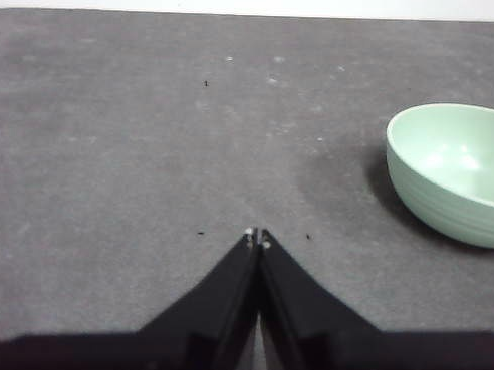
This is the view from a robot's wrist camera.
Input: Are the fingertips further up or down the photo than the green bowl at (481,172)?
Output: down
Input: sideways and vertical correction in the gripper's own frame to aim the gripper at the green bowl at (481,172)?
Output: 0.178 m right and 0.072 m down
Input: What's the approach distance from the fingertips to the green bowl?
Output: about 0.232 m
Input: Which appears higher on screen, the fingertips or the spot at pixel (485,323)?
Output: the fingertips
